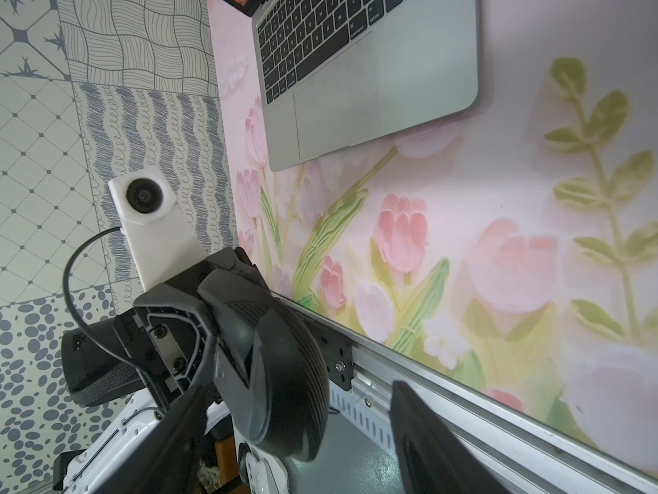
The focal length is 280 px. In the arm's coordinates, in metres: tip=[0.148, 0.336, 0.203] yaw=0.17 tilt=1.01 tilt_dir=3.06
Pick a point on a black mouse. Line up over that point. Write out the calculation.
Black mouse: pixel (280, 376)
Where the gripper would land: (297, 399)
Error right in the picture: about -0.005 m
Error up in the picture: about 0.008 m
Picture right, in the arm's axes = (cos(yaw), sin(yaw)) = (cos(0.17), sin(0.17)) = (0.986, 0.169)
Picture up, in the arm's axes = (-sin(yaw), cos(yaw)) = (-0.169, 0.986)
Move = error right * picture right + error up * picture up = -0.005 * (0.986, 0.169) + 0.008 * (-0.169, 0.986) = (-0.006, 0.007) m
Target = tip + move = (0.148, 0.336) + (-0.006, 0.007) = (0.142, 0.343) m
Distance to move = sqrt((-0.006)^2 + 0.007^2) = 0.009 m
Lined up before moving (within 0.02 m)? 0.009 < 0.02, so yes
